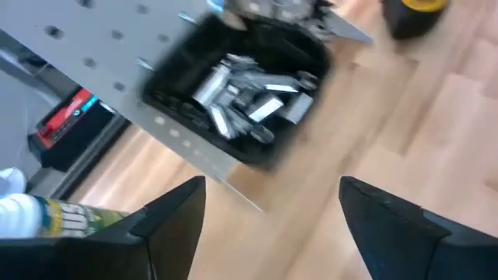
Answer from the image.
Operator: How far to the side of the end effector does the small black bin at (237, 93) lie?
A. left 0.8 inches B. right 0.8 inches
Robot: A. left 0.8 inches
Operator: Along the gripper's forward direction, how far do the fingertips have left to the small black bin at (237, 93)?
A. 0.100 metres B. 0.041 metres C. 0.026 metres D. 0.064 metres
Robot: A. 0.100 metres
